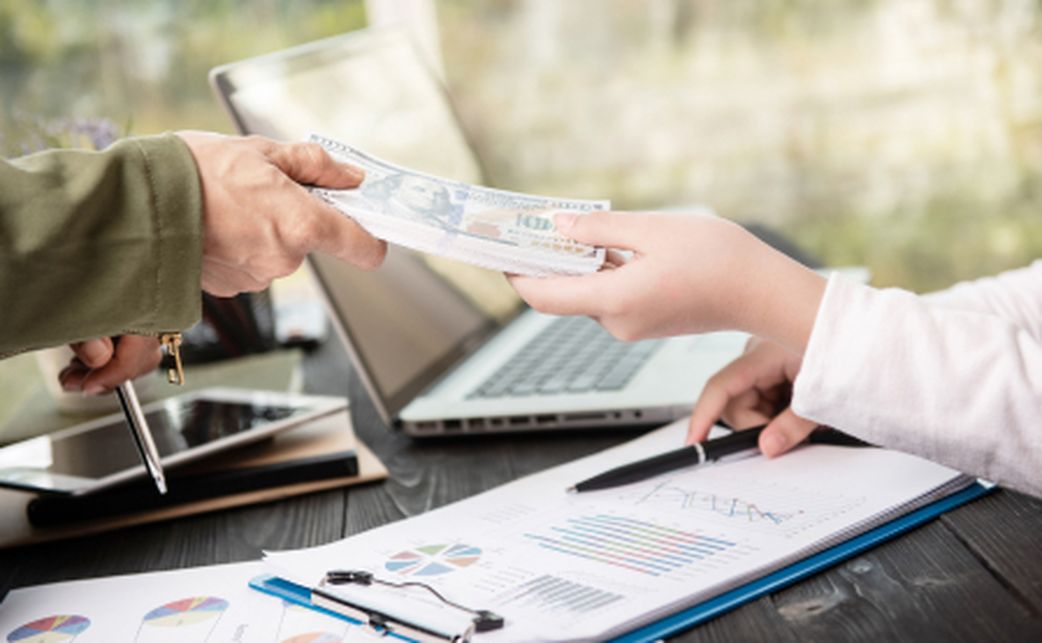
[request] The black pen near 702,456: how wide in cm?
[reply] roughly 0.9 cm
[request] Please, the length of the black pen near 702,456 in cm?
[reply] roughly 14.9 cm
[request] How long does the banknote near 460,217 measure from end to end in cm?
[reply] roughly 13.7 cm
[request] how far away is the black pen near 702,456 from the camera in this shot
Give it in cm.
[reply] roughly 62.6 cm
